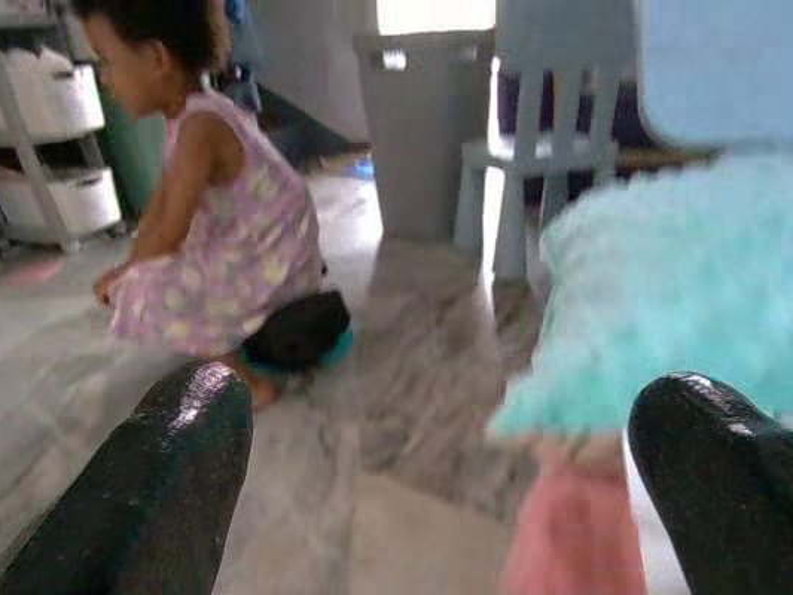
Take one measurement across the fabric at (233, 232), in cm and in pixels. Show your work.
Real size ≈ 38.6 cm
Opposite edges: (191, 353), (267, 139)
Size in the image = √((267 − 191)² + (353 − 139)²) = 227 px
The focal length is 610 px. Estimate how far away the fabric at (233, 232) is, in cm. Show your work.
Distance from the camera = focal length × real size ÷ size in the image = 610 × 38.6 ÷ 227 = 103.7 cm
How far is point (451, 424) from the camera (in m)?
0.963
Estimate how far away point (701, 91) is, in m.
0.378
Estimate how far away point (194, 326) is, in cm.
101.9
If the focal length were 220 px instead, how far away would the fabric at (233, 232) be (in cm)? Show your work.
Distance from the camera = focal length × real size ÷ size in the image = 220 × 38.6 ÷ 227 = 37.4 cm
